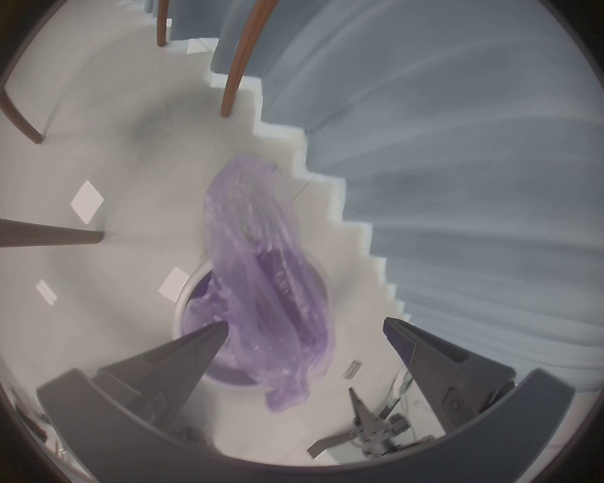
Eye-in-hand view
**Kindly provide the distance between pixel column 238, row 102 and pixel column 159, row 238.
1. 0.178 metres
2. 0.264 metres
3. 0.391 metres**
3. 0.391 metres

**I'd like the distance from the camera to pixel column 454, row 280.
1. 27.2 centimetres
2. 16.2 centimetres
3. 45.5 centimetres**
3. 45.5 centimetres

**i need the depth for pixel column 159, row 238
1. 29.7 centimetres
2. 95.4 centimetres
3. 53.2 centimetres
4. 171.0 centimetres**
1. 29.7 centimetres

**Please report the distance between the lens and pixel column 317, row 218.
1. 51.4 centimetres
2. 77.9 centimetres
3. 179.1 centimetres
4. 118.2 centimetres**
1. 51.4 centimetres

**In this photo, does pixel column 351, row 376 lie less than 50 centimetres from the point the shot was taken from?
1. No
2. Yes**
1. No

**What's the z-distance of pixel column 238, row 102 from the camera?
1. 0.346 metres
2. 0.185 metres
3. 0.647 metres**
1. 0.346 metres

